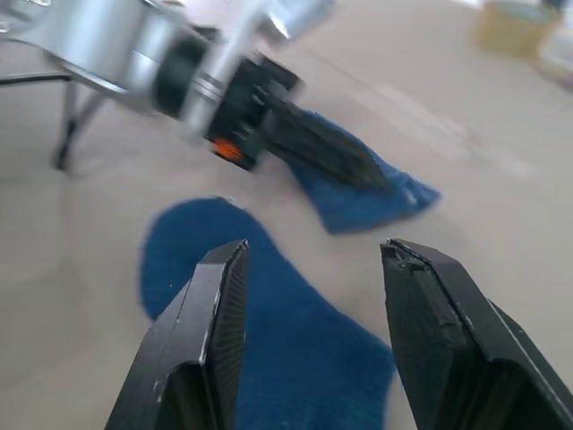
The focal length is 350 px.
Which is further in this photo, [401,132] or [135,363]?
[401,132]

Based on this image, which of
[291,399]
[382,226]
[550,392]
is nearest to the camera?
[550,392]

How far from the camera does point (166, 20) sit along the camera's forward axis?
17.1 centimetres

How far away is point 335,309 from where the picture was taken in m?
0.19

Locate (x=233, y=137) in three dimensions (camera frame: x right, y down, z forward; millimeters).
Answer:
(-27, -43, 196)

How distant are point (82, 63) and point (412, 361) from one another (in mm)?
186

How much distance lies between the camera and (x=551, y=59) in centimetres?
44.7

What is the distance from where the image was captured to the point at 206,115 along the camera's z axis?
0.18 m

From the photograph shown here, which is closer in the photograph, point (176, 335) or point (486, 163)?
point (176, 335)

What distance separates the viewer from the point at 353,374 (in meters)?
0.16

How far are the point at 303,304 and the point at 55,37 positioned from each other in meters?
0.18

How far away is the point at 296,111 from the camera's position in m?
0.20

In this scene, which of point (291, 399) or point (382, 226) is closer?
point (291, 399)

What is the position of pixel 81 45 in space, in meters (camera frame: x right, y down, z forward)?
(-0.095, -0.080, 0.164)

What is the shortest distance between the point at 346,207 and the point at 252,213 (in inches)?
2.51

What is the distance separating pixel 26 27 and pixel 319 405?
0.717 ft

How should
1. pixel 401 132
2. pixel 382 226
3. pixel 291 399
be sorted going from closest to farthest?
pixel 291 399, pixel 382 226, pixel 401 132

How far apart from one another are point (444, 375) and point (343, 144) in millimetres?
171

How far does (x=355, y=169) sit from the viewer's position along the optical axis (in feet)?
0.74

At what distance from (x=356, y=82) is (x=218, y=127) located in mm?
246

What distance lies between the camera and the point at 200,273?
7.6cm

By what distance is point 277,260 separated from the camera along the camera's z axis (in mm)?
204

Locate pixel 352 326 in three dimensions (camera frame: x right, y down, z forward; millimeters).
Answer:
(35, 57, 178)
